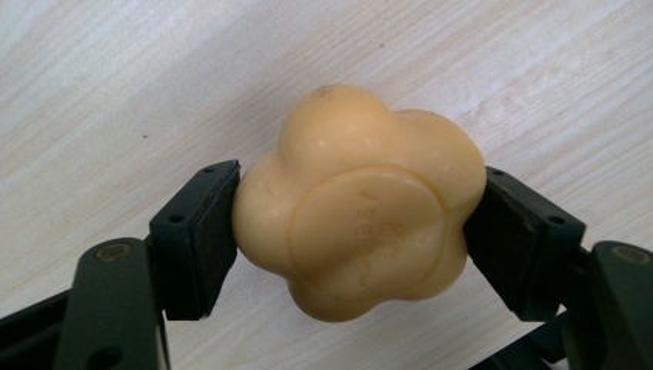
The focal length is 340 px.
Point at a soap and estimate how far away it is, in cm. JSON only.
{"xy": [356, 201], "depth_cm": 7.5}
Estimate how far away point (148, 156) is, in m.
0.131
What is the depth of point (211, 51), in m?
0.123
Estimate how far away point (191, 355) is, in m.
0.152
